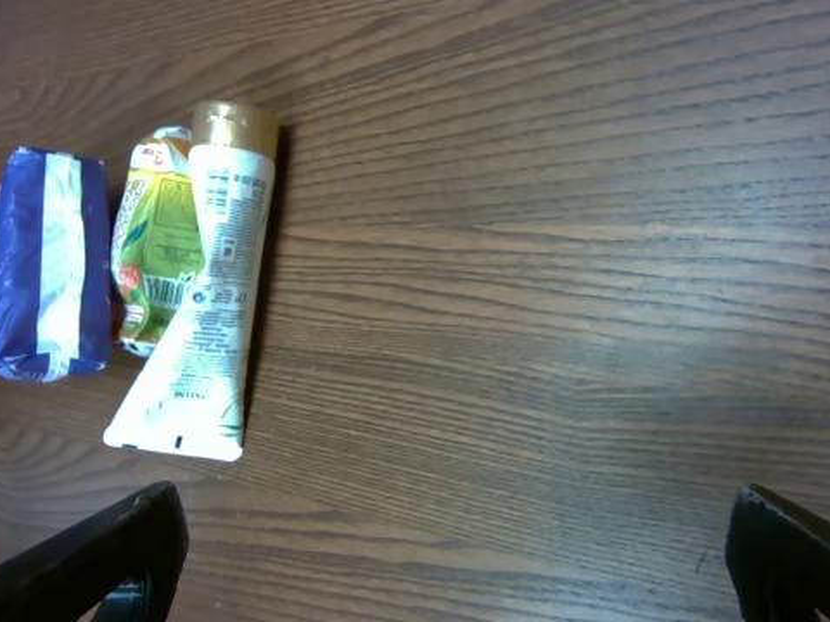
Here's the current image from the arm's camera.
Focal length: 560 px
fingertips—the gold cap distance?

281 millimeters

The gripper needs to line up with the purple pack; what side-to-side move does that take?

Left by 237 millimeters

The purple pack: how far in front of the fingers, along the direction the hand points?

221 millimeters

